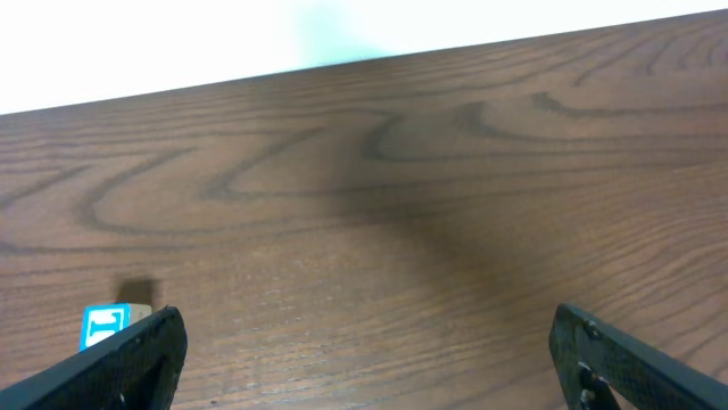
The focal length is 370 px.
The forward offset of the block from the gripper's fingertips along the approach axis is 11.6 cm.
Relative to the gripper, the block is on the left.
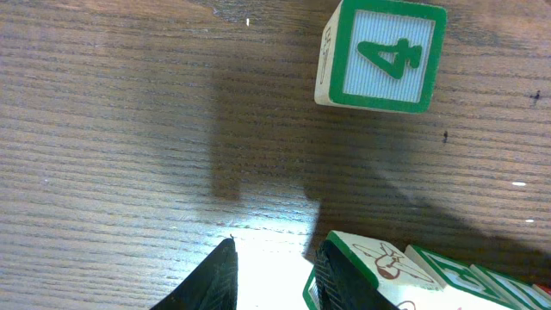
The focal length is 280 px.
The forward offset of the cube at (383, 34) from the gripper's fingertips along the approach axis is 1.3 cm.
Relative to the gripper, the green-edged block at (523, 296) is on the right.
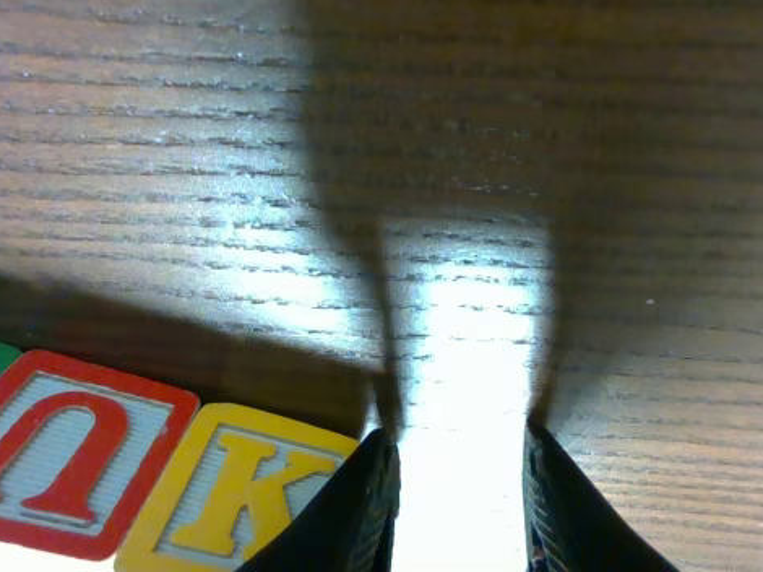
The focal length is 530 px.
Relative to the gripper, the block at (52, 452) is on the left.
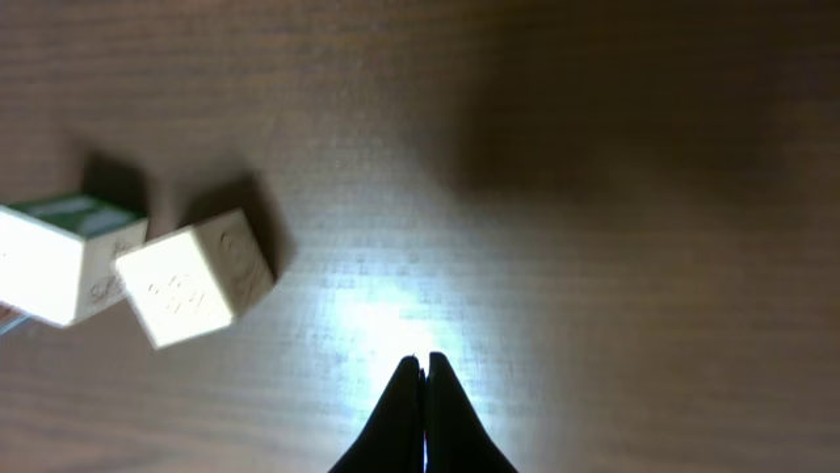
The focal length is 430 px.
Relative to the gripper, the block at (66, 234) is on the left.
